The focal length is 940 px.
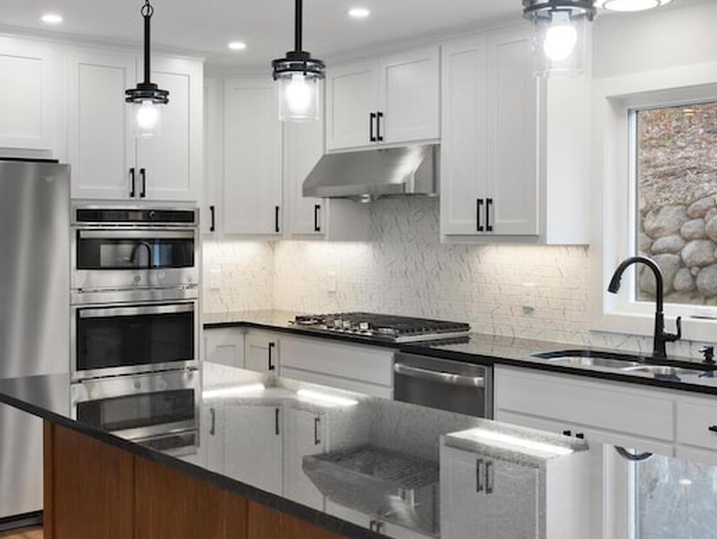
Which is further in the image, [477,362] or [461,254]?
[461,254]

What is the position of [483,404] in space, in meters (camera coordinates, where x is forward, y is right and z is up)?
(4.39, 0.58, -0.62)

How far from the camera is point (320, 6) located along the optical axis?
4407mm

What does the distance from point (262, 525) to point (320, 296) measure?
4.15 m

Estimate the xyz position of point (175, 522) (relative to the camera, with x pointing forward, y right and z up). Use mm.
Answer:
(2575, -498, -688)

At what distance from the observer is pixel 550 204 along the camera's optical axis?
178 inches

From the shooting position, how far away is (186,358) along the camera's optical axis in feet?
17.9

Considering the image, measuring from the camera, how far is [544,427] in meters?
4.16

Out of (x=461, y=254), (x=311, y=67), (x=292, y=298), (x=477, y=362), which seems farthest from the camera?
(x=292, y=298)

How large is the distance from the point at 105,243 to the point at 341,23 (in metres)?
1.74

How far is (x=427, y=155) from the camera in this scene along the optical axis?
5036 millimetres

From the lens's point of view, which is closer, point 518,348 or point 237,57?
point 518,348

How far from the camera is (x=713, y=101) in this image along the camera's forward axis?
4.34 m

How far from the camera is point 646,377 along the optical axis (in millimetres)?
3764

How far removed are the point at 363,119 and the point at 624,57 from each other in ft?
5.13

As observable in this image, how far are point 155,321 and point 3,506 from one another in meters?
1.23

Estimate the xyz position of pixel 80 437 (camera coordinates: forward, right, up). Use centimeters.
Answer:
(310, -91, -55)

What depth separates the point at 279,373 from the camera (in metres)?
5.69

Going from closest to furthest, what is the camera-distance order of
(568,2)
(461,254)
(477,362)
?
(568,2) < (477,362) < (461,254)

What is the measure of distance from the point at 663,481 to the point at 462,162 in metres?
3.02

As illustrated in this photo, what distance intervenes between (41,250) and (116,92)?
0.99 metres

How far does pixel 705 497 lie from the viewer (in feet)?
6.22

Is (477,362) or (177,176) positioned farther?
(177,176)
